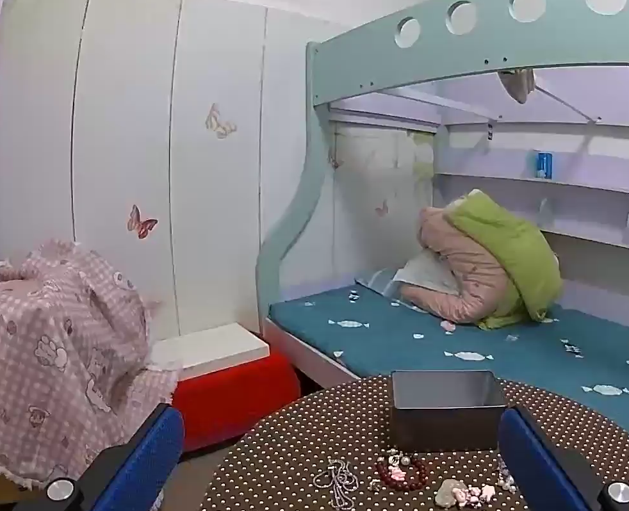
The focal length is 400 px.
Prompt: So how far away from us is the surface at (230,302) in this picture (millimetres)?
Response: 1712 millimetres or so.

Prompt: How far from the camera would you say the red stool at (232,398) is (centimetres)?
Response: Approximately 136.7 centimetres.

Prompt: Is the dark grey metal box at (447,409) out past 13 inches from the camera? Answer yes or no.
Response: yes

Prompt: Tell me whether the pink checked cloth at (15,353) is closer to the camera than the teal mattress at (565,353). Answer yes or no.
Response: yes

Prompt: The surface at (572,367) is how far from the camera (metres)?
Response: Depth: 1.101 metres.

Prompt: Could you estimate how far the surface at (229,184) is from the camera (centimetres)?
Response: Somewhere near 162.4 centimetres.

